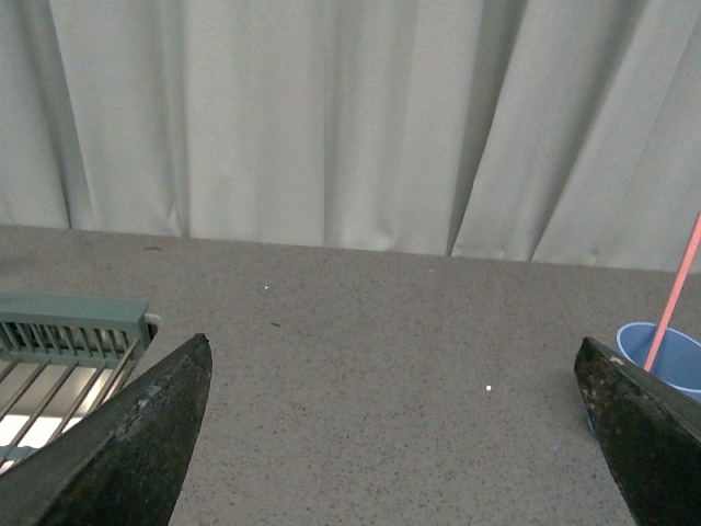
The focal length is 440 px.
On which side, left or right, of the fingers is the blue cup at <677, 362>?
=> Right.
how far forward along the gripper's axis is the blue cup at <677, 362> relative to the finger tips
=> 220 millimetres.
